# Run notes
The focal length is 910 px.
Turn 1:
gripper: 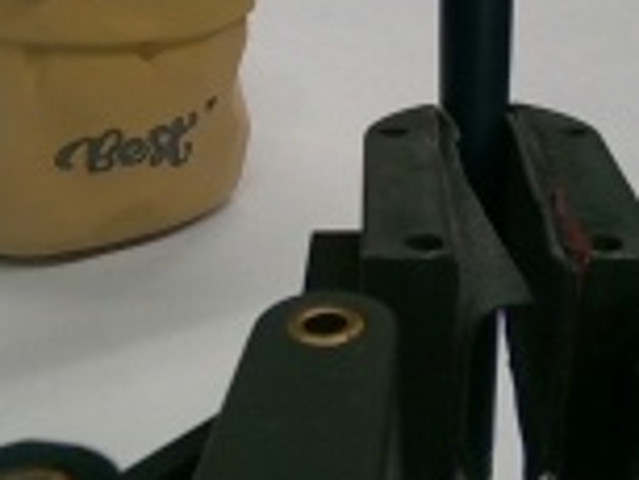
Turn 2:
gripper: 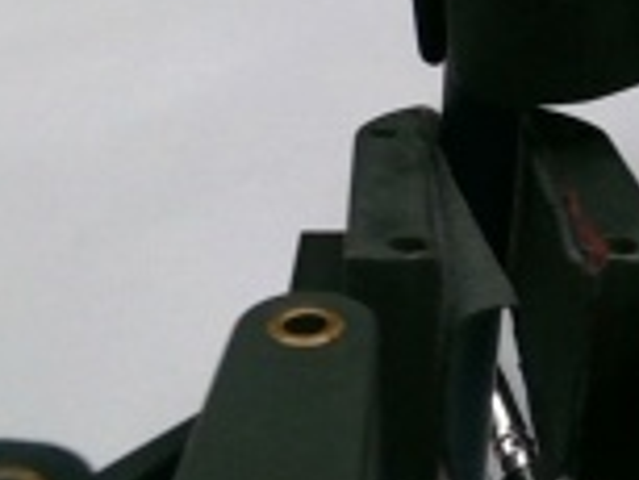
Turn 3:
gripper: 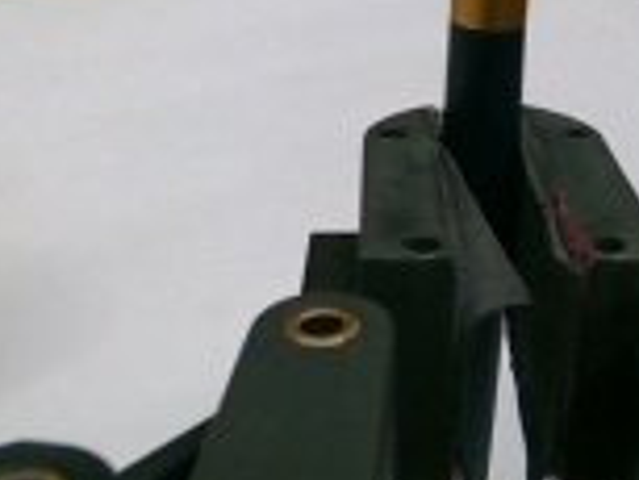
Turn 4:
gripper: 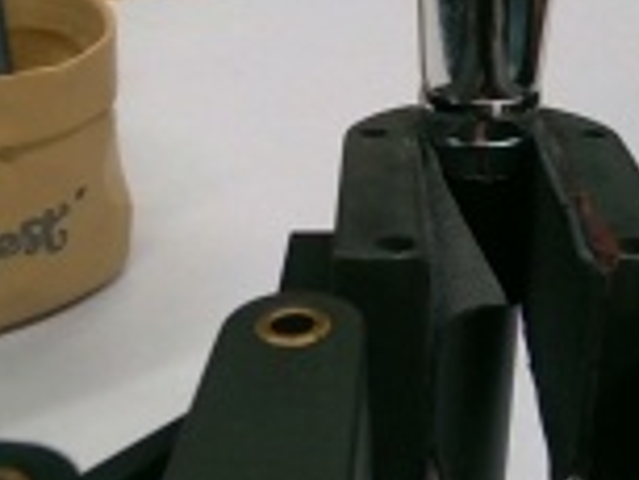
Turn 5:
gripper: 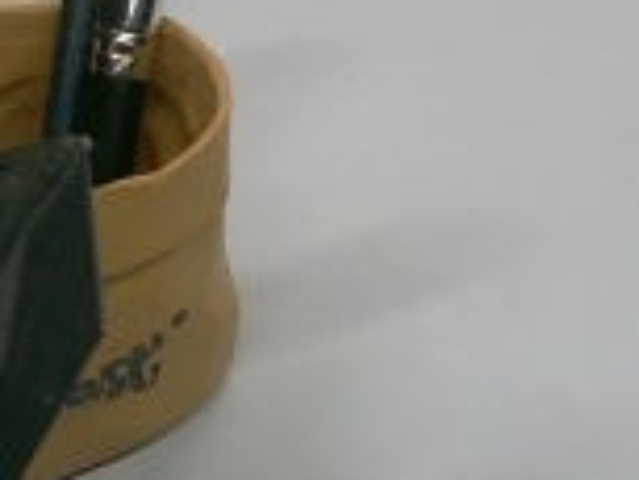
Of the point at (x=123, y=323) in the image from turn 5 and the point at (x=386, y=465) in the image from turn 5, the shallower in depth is the point at (x=123, y=323) in the image from turn 5.
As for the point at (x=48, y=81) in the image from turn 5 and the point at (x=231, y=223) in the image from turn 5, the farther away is the point at (x=231, y=223) in the image from turn 5.
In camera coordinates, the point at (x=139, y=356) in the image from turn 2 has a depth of 226 mm.
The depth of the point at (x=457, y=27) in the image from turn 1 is 87 mm.
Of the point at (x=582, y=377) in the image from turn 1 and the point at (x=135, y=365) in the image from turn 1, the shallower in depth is the point at (x=582, y=377) in the image from turn 1.
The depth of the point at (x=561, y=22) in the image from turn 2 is 74 mm.
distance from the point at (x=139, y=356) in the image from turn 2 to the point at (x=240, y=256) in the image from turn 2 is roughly 45 mm
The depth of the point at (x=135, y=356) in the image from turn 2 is 226 mm.
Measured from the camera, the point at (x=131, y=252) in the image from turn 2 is 257 mm away.
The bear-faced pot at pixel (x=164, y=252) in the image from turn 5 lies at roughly 169 mm from the camera.
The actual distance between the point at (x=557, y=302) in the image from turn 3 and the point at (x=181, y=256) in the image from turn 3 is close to 206 mm.
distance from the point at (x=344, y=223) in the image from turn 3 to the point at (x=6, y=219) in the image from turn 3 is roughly 104 mm
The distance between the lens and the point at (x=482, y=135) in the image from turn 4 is 89 mm.
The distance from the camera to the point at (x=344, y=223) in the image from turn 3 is 298 mm.
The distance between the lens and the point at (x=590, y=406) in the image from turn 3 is 79 mm.
